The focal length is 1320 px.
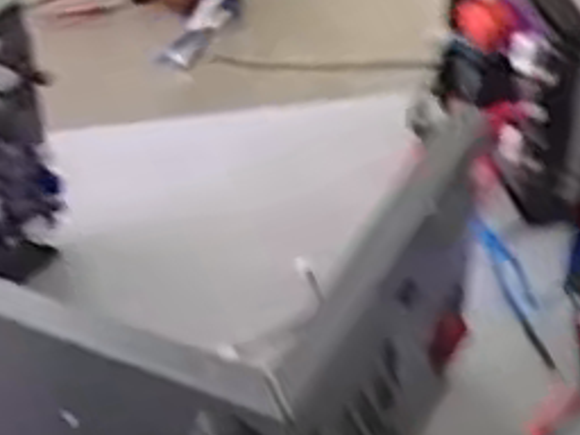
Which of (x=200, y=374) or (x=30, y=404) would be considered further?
(x=30, y=404)

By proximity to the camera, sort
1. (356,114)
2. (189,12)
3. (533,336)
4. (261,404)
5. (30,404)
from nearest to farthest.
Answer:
(261,404)
(30,404)
(533,336)
(356,114)
(189,12)

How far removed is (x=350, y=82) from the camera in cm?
77.3

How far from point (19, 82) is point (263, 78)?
0.267 metres

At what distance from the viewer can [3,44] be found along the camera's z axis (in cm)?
59.1

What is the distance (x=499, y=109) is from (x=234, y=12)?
336mm

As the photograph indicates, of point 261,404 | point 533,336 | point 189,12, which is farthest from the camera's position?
point 189,12

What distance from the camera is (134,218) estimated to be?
794 mm

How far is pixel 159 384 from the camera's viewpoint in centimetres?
41.4

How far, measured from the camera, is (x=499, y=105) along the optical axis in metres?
0.679

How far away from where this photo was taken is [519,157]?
70.6 centimetres

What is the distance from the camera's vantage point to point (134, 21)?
0.977m

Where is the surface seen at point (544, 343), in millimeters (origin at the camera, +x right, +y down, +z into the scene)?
(122, 60, 628)

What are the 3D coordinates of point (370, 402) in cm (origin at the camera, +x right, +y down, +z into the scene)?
(3.1, 7.0, 49.9)

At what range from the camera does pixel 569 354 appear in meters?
0.627

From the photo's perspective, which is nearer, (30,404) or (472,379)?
(30,404)

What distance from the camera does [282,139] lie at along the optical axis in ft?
2.545

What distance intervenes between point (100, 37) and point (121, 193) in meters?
0.177

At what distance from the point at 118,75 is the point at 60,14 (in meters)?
0.118

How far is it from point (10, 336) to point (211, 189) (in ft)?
1.185

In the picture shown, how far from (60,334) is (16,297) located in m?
0.021

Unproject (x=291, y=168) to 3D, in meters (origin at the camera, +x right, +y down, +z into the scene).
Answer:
(0.001, -0.028, 0.780)

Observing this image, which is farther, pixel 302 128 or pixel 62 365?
pixel 302 128
